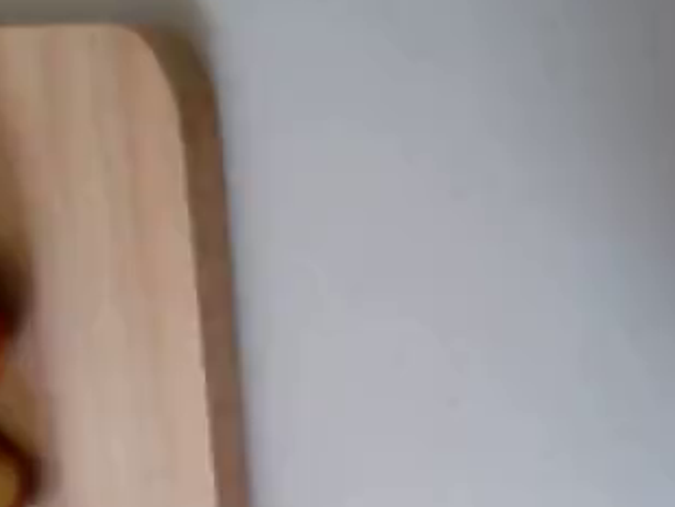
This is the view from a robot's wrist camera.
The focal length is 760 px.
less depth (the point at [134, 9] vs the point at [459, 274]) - the point at [459, 274]
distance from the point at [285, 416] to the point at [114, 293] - 4.3 centimeters
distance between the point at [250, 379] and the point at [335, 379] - 2.2 centimeters
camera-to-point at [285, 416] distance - 14.8 centimeters
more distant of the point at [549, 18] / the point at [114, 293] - the point at [114, 293]
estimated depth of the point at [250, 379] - 15.2 centimeters
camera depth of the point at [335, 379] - 14.0 centimeters
